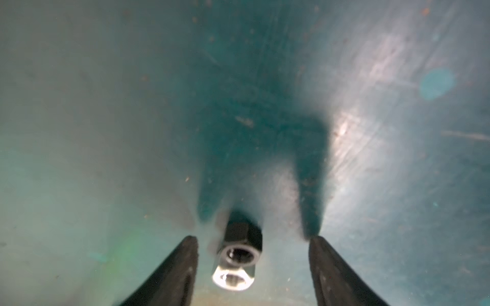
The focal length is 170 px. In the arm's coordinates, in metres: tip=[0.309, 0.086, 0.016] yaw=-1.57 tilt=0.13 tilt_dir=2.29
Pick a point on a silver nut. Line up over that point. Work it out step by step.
Silver nut: pixel (233, 278)
Where the gripper would land: (248, 248)
Gap right in the picture ≈ -0.008 m
Gap up in the picture ≈ -0.022 m
Picture right, in the arm's axes = (cos(yaw), sin(yaw)) = (cos(-1.57), sin(-1.57)) = (0.001, -1.000)
Picture up, in the arm's axes = (-sin(yaw), cos(yaw)) = (1.000, 0.001)
Move = gap right × picture right + gap up × picture up = -0.008 × (0.001, -1.000) + (-0.022) × (1.000, 0.001) = (-0.022, 0.008) m
New position = tip + move = (0.309, 0.086) + (-0.022, 0.008) = (0.287, 0.094) m
Length of the move = √((-0.022)² + 0.008²) = 0.023 m
Lined up to begin with (within 0.02 m)? 0.023 ≥ 0.02, so no
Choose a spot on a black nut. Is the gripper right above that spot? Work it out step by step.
Black nut: pixel (242, 233)
Where the gripper would land: (248, 248)
Gap right in the picture ≈ -0.003 m
Gap up in the picture ≈ 0.012 m
Picture right, in the arm's axes = (cos(yaw), sin(yaw)) = (cos(-1.57), sin(-1.57)) = (0.001, -1.000)
Picture up, in the arm's axes = (-sin(yaw), cos(yaw)) = (1.000, 0.001)
Move = gap right × picture right + gap up × picture up = -0.003 × (0.001, -1.000) + 0.012 × (1.000, 0.001) = (0.012, 0.003) m
New position = tip + move = (0.309, 0.086) + (0.012, 0.003) = (0.321, 0.089) m
Length of the move = √(0.012² + 0.003²) = 0.012 m
Lined up (within 0.02 m)? 0.012 < 0.02, so yes
